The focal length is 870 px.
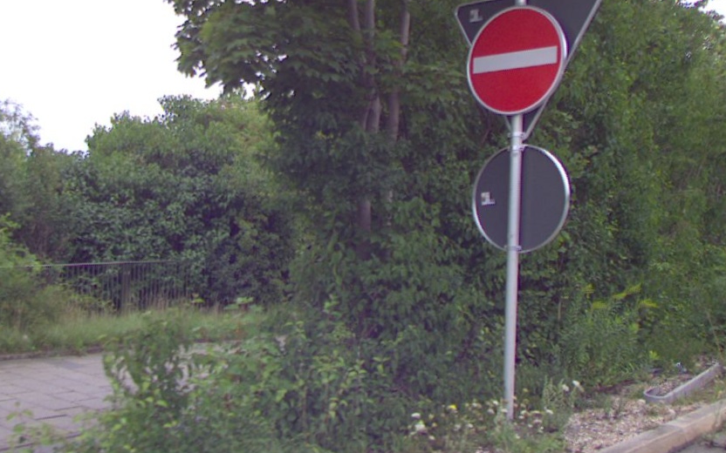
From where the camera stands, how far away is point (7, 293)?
10165mm

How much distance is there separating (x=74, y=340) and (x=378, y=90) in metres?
5.60

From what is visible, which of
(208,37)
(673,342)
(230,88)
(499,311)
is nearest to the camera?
(208,37)

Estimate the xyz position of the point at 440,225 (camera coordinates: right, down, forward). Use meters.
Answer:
(0.63, -0.01, 7.61)

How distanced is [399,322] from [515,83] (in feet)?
6.12

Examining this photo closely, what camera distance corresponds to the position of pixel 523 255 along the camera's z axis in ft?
26.5

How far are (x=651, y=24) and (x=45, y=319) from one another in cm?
856

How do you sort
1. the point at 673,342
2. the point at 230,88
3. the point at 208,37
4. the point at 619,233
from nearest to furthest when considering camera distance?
the point at 208,37, the point at 230,88, the point at 673,342, the point at 619,233

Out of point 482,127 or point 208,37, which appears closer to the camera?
point 208,37

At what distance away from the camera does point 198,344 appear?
1229cm

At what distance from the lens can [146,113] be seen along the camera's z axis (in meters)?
16.4

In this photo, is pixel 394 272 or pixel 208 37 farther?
pixel 394 272

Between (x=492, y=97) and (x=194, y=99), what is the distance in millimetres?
12655

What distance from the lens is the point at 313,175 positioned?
6589 mm

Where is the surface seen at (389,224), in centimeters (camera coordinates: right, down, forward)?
(18, -2, 667)

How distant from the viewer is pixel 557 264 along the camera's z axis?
9.11m

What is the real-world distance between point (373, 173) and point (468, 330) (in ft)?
8.26

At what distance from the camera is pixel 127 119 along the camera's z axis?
17565mm

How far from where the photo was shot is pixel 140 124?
652 inches

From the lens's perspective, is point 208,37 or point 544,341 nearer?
point 208,37

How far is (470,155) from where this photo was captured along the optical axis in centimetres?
764

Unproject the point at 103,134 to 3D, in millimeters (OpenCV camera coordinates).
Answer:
(-5163, -1768, 16687)

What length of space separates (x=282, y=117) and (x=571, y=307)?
372 centimetres
